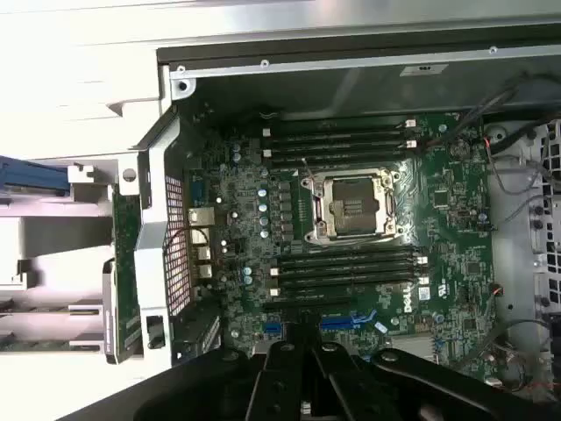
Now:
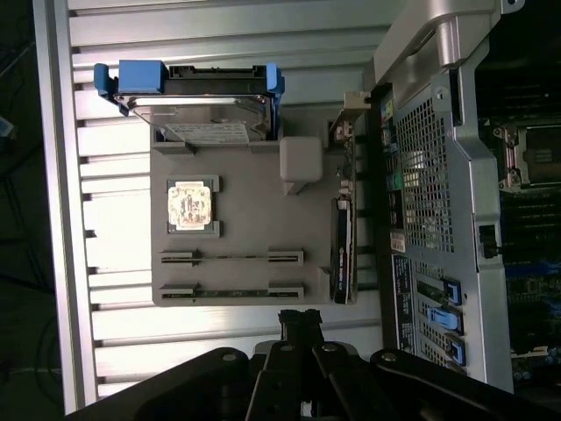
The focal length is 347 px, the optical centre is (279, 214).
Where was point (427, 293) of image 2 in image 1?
hidden
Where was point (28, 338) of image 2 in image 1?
out of view
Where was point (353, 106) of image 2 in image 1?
[78, 180]
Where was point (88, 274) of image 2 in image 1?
out of view
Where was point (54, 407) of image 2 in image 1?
out of view
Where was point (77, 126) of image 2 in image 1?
out of view
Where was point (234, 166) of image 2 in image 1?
hidden
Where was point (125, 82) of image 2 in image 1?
out of view
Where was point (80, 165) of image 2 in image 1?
out of view
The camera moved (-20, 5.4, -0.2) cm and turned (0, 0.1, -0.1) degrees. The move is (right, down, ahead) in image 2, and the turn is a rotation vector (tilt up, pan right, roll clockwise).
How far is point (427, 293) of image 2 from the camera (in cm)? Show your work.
Match in image 1: hidden, so can't triangulate
Depth by eye ~ 29.2 cm
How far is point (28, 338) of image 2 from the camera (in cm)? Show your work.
Match in image 1: out of view, so can't triangulate
Depth by eye ~ 117.5 cm
